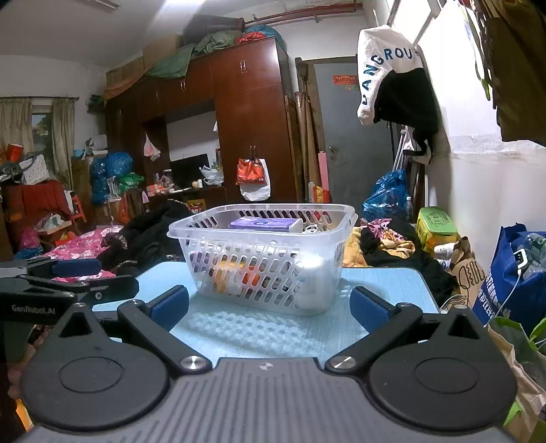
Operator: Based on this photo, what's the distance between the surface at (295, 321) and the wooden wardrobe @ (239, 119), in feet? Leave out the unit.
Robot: 8.4
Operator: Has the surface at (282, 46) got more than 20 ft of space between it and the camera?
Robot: no
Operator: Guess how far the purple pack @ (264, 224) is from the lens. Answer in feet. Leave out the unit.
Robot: 1.4
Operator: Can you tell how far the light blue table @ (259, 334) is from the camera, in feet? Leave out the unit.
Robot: 1.0
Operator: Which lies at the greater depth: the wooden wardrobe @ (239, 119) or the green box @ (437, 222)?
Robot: wooden wardrobe
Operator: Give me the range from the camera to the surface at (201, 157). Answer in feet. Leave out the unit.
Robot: 9.9
